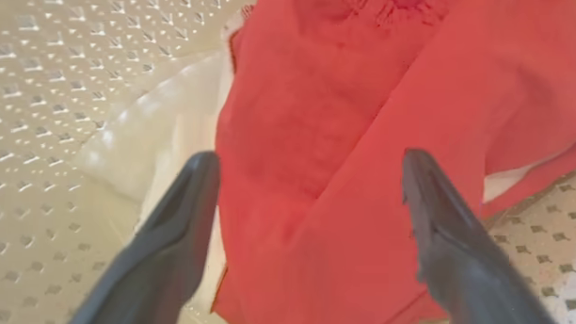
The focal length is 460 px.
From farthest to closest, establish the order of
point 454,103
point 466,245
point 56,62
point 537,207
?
point 537,207 > point 56,62 > point 454,103 > point 466,245

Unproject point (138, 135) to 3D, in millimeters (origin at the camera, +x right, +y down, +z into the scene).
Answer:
(-74, -14, 238)

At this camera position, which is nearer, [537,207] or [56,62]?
[56,62]

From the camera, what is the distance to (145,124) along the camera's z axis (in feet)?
0.777

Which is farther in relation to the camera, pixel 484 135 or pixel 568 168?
pixel 568 168

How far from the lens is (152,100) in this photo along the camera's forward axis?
0.766 ft

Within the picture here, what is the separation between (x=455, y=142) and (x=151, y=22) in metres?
0.136

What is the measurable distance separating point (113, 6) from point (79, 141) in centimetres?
7.1

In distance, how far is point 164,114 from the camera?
0.777 feet

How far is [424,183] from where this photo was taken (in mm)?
91

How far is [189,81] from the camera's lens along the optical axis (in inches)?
9.19

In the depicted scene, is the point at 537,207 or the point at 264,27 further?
the point at 537,207

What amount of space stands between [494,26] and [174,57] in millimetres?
146

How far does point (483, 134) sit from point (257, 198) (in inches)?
3.71

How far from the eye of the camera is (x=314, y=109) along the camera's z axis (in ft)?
0.588

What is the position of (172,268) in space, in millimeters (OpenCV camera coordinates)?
(-19, 17, 81)

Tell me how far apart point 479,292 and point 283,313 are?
5.22 inches

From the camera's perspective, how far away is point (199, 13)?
212 mm

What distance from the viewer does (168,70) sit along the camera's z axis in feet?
0.745

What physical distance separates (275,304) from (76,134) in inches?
4.56

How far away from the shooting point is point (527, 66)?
0.152m

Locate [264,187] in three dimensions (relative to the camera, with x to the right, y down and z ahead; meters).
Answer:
(-0.010, 0.010, 0.198)

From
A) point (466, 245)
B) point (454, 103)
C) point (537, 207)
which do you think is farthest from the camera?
point (537, 207)
